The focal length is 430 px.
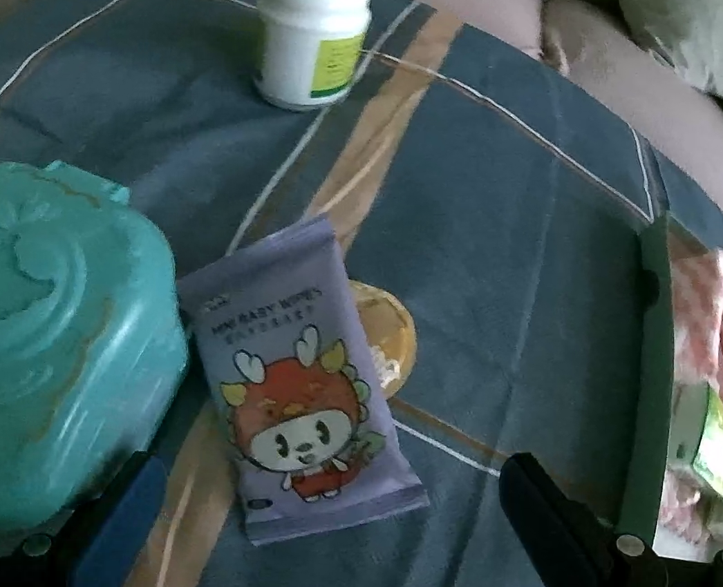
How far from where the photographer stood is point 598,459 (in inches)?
6.58

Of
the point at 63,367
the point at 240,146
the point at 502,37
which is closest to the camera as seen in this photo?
the point at 63,367

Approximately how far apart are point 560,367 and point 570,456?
0.137 feet

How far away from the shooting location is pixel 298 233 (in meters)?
0.141

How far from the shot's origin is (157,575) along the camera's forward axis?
0.347 ft

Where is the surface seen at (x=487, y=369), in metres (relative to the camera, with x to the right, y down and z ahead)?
(0.054, 0.031, 0.172)

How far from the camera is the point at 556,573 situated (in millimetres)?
70

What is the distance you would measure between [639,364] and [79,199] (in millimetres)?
255

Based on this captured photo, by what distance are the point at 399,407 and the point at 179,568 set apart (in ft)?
0.325

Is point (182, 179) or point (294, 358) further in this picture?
point (182, 179)

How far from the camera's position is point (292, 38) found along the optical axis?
0.177m

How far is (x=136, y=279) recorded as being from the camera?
0.076 metres

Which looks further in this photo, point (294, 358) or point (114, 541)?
point (294, 358)

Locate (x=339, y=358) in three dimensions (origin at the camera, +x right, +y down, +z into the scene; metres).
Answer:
(-0.007, 0.020, 0.129)

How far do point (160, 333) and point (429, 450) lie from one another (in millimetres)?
107

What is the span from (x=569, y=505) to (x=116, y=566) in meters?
0.101

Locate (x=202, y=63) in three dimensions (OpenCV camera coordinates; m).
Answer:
(-0.091, -0.140, 0.215)

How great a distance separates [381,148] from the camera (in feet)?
0.697

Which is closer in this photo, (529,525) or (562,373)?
(529,525)

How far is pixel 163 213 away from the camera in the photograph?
0.166 m

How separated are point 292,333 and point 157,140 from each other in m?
0.128

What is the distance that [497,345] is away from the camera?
0.179 metres

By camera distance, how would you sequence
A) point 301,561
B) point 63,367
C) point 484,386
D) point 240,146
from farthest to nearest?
1. point 240,146
2. point 484,386
3. point 301,561
4. point 63,367
